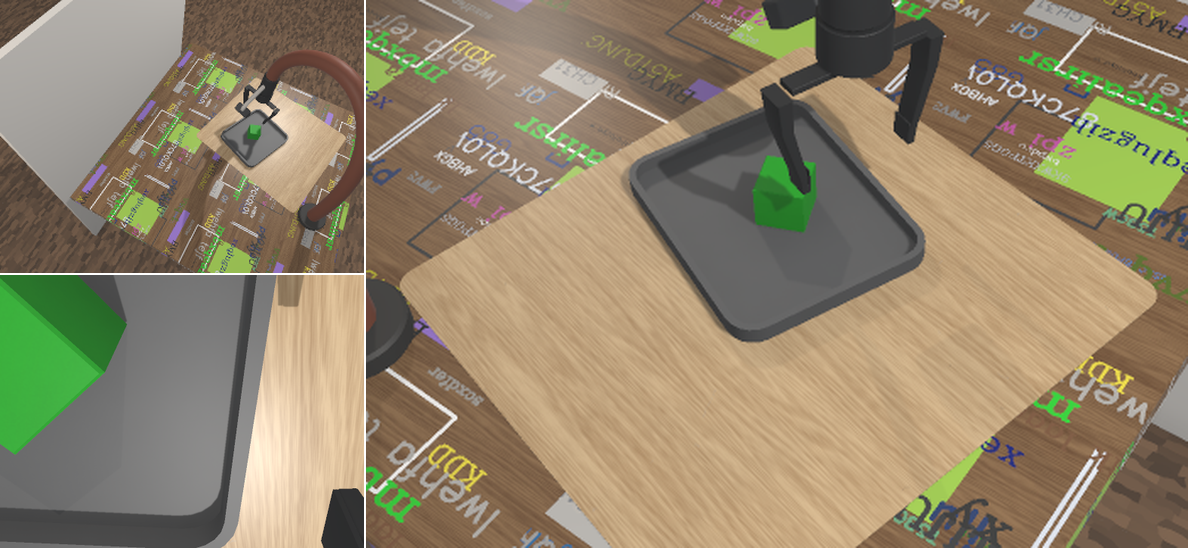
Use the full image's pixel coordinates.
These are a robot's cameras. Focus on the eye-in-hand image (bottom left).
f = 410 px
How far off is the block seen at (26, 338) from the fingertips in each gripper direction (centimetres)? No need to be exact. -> 3 left, 4 up, 2 forward
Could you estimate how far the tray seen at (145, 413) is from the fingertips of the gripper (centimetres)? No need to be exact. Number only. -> 6
